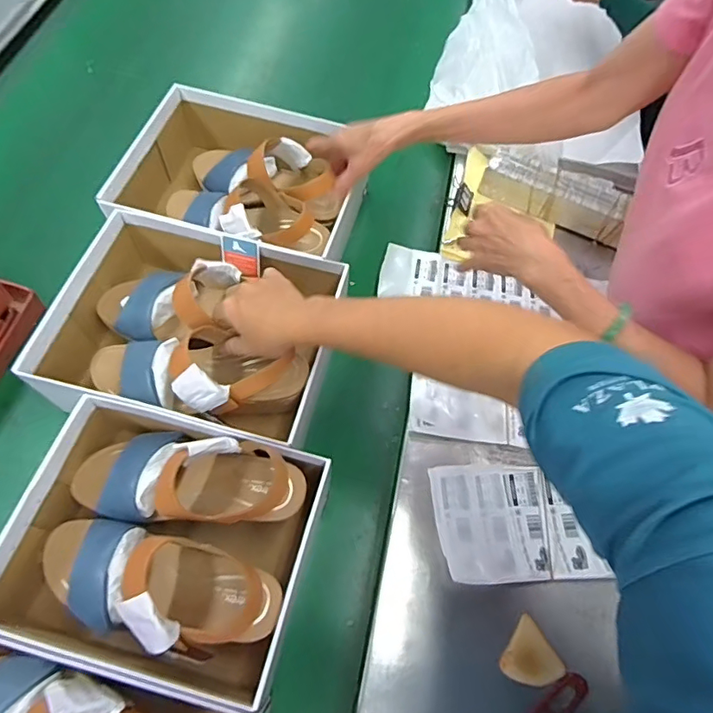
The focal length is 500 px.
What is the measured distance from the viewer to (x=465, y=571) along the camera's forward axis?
1.730 ft

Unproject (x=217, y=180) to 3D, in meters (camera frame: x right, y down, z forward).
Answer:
(-0.207, -0.261, 0.744)

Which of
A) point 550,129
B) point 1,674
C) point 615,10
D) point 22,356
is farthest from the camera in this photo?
point 615,10

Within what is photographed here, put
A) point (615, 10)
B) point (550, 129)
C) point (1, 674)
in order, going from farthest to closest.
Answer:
1. point (615, 10)
2. point (550, 129)
3. point (1, 674)

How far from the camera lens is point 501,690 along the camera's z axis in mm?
494

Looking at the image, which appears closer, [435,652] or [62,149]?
[435,652]

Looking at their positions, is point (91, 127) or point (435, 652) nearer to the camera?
point (435, 652)

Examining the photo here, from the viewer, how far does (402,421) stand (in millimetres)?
626

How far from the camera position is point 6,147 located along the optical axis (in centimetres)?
81.6

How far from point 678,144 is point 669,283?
0.429ft

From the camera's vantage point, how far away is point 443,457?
593 mm

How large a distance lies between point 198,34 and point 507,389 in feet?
3.252

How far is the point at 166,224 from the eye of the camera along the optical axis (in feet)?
2.087

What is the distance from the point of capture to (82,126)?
859mm

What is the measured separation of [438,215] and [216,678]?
674 mm

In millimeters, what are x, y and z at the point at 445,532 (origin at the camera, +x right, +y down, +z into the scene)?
(98, 194, 553)

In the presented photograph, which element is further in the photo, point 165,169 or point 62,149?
point 62,149

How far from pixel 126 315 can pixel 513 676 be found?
57.4cm

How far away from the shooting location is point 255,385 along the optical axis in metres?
0.537

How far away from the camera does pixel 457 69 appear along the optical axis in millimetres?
855

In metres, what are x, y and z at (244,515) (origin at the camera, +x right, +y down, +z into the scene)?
(-0.104, 0.148, 0.466)

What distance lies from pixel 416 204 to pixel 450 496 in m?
0.462

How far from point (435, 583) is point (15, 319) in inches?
23.36
